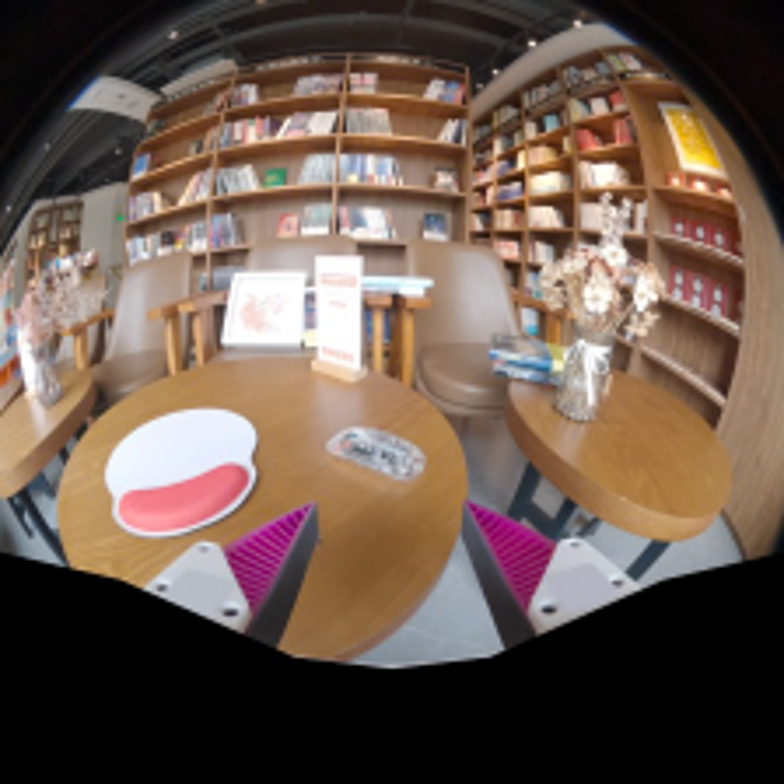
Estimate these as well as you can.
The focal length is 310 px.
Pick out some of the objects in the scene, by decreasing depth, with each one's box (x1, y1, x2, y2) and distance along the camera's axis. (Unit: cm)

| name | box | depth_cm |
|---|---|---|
| brown leather chair | [406, 238, 522, 416] | 117.6 |
| white picture frame | [220, 270, 308, 346] | 102.4 |
| blue book | [494, 360, 560, 385] | 59.1 |
| white sign stand | [312, 256, 368, 382] | 50.2 |
| glass flower vase | [553, 322, 616, 420] | 43.3 |
| dried flower bouquet | [539, 192, 665, 336] | 31.2 |
| white red mouse pad | [105, 410, 259, 539] | 28.4 |
| round wooden side table | [60, 357, 469, 662] | 24.2 |

